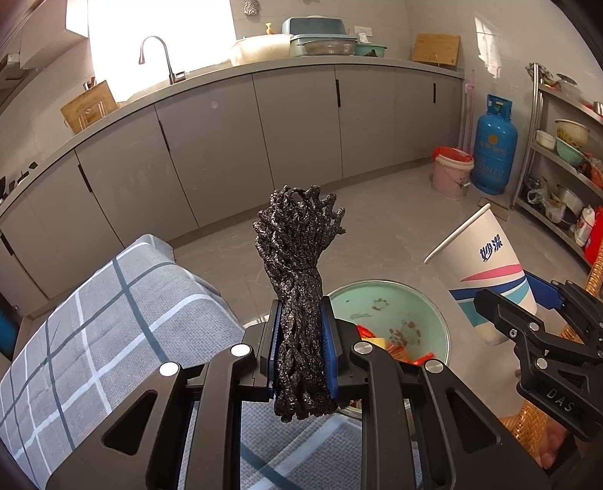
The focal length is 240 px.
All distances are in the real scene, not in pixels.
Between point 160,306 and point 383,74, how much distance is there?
4.587 feet

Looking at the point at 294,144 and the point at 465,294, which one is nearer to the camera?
the point at 465,294

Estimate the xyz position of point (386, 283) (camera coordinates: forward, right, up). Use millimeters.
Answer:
(367, 139, -63)

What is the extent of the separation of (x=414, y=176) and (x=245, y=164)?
1104 millimetres

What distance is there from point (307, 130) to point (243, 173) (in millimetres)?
371

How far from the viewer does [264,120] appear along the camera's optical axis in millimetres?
937

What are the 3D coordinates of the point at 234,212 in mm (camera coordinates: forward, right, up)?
(1154, -337, 164)

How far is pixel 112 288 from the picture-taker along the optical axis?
282mm

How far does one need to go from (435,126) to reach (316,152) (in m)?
0.99

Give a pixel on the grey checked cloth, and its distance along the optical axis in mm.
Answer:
(110, 324), 231 mm

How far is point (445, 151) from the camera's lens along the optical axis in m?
1.14

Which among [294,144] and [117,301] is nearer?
[117,301]

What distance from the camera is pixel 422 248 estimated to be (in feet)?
3.12

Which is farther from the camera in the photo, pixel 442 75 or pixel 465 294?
pixel 442 75

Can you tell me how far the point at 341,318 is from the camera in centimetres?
40.3

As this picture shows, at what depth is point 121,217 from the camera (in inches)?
34.44

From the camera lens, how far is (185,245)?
1150 mm

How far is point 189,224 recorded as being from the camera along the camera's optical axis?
1.07 metres
